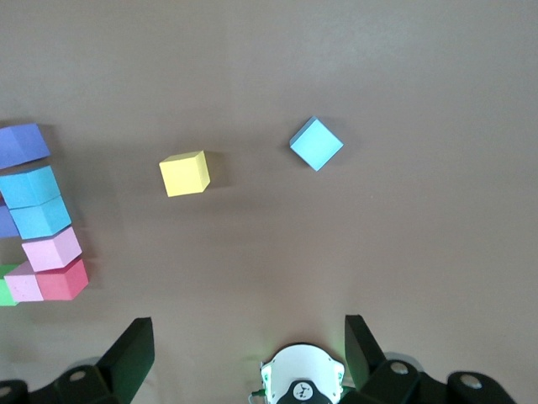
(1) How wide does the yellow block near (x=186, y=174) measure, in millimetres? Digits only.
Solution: 75
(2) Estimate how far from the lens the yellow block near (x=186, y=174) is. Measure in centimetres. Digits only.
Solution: 54.1
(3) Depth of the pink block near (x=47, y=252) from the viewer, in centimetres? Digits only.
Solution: 60.4
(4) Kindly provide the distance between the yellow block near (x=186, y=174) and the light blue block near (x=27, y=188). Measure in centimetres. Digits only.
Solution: 28.8
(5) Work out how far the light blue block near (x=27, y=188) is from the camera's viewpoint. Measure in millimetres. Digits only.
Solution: 564
